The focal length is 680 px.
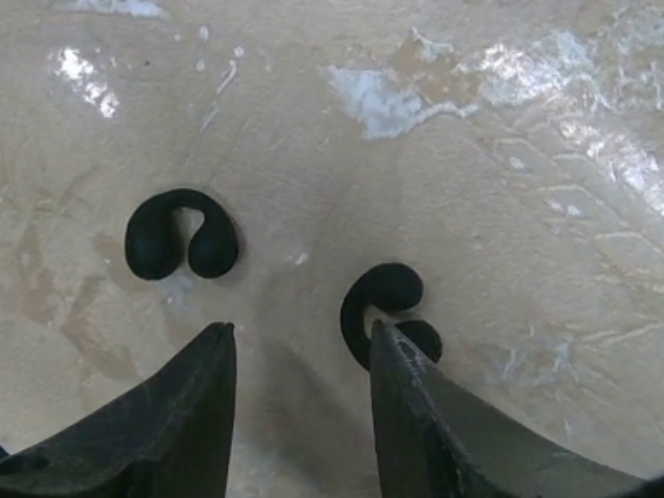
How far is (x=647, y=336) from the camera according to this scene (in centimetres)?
15.6

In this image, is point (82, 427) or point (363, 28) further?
point (363, 28)

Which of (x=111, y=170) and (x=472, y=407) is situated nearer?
(x=472, y=407)

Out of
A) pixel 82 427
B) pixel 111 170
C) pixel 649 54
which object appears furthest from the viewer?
pixel 111 170

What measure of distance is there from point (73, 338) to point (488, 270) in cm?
10.9

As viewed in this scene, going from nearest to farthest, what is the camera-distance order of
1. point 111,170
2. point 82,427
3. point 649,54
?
point 82,427 → point 649,54 → point 111,170

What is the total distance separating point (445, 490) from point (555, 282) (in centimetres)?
9.7

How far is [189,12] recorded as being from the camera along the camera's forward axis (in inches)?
6.45

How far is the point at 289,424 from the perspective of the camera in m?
0.173

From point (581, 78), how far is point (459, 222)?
1.62 inches

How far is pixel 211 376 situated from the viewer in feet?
0.358

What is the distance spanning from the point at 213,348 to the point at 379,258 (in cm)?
5.5

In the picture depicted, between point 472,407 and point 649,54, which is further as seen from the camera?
point 649,54

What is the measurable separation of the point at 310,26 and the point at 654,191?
8.6 centimetres

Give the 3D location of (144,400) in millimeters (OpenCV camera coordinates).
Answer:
(-27, 22, 96)

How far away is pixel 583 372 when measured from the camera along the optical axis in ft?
0.524

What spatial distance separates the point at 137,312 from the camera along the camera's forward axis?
176 mm

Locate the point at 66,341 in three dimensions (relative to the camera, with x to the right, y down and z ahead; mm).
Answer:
(-72, 25, 180)

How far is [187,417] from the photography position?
0.295 ft

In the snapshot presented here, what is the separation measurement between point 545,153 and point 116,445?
115mm

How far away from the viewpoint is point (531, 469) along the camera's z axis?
71 millimetres

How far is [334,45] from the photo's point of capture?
0.159 meters

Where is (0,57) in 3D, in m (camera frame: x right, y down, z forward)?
(-0.086, -0.050, 0.173)
